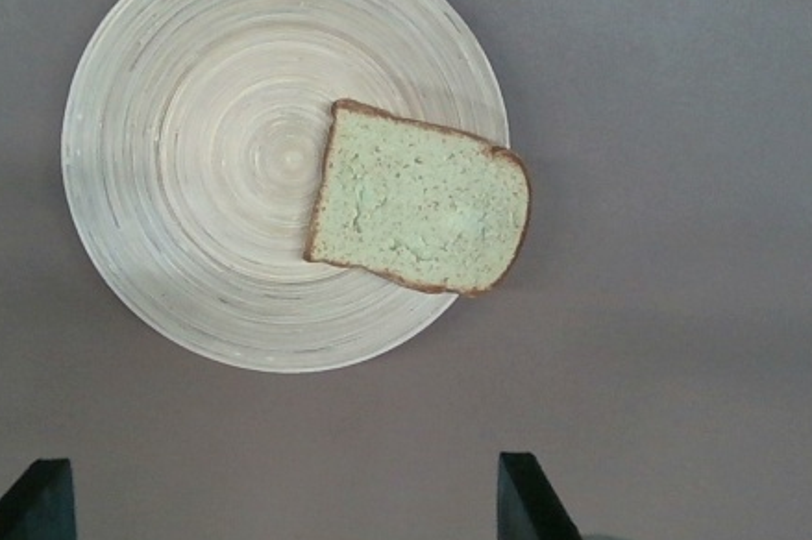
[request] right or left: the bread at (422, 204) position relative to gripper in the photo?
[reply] Right
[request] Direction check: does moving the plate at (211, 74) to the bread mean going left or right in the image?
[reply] Right
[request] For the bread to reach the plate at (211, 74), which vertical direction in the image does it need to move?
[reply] Up
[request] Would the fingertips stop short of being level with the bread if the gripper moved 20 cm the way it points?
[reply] Yes
